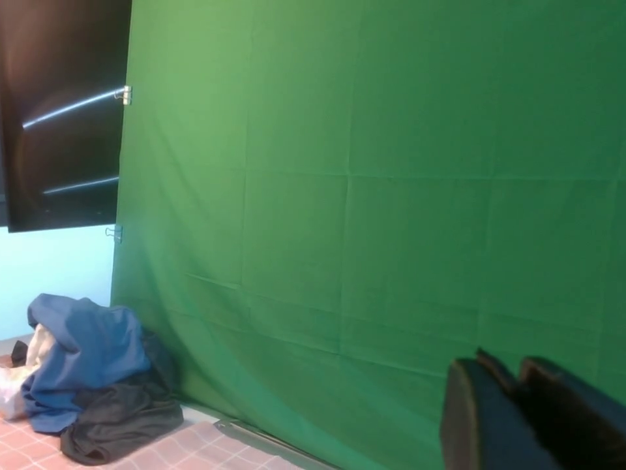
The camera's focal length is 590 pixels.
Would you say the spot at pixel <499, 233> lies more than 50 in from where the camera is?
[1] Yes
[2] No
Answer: 2
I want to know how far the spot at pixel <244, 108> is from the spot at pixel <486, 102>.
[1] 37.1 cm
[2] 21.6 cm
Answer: 1
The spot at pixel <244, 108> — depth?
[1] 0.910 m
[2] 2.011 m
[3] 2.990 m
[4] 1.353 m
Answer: 1
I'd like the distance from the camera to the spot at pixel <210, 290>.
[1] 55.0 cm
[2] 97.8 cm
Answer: 2
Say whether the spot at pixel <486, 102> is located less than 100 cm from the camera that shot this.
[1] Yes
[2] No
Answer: 1
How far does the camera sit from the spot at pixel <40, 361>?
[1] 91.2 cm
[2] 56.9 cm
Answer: 1
